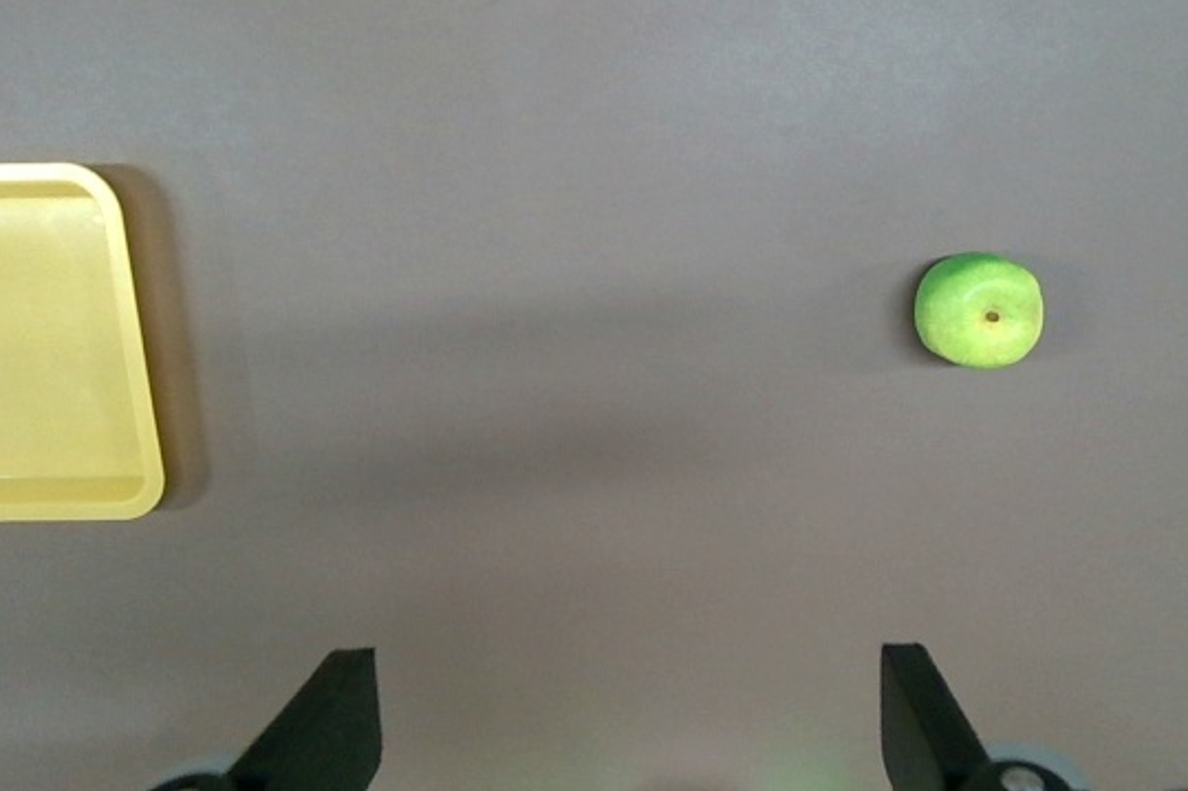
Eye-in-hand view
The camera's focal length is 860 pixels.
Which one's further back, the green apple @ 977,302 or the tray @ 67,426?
The tray
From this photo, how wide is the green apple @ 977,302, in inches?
About 3.1in
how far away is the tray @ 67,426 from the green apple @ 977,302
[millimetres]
About 685mm
